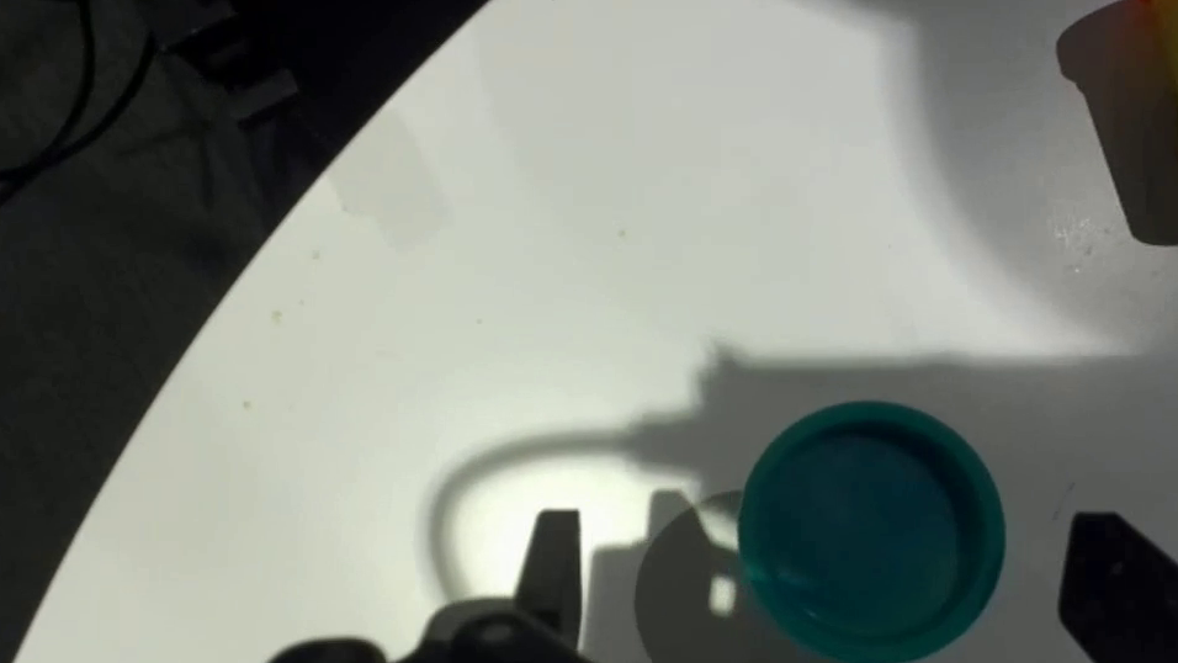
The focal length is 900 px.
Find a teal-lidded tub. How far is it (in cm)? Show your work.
Location: (870, 534)
Opposite edges: (775, 437), (967, 629)
Span in pixels = √((967 - 775)² + (629 - 437)²) = 272 px
True span ≈ 5.2 cm
Depth = focal length · true span / span in pixels = 900 · 5.2 / 272 = 17.2 cm
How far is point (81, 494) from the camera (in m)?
1.094
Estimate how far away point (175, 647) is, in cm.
24.0
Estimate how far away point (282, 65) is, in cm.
26.8
